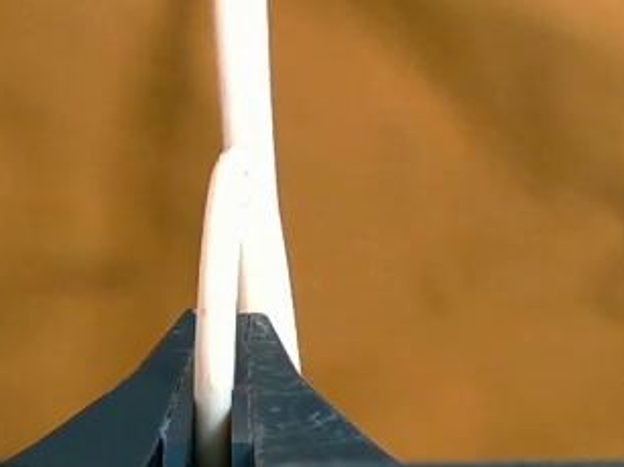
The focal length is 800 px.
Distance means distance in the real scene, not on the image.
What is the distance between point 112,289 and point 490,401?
0.412 feet

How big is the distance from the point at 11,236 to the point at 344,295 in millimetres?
104

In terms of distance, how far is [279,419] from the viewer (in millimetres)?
91

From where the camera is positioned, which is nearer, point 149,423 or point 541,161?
point 149,423

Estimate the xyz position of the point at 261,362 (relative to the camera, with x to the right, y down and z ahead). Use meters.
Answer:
(-0.007, 0.018, 0.112)

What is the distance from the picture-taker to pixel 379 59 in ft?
0.879

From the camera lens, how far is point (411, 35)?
0.875 feet

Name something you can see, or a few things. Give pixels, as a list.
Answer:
- hanger [244, 45]

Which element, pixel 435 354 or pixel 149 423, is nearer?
pixel 149 423

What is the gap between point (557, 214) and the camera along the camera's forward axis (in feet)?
0.899

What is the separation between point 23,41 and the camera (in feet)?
0.776

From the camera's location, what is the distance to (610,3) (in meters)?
0.278

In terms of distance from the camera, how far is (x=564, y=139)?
271mm

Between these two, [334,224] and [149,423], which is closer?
[149,423]

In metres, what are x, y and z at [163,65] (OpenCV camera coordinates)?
(-0.048, -0.054, 0.253)

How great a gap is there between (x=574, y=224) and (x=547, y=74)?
51 millimetres

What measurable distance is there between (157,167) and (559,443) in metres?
0.155

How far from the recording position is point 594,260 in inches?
10.86
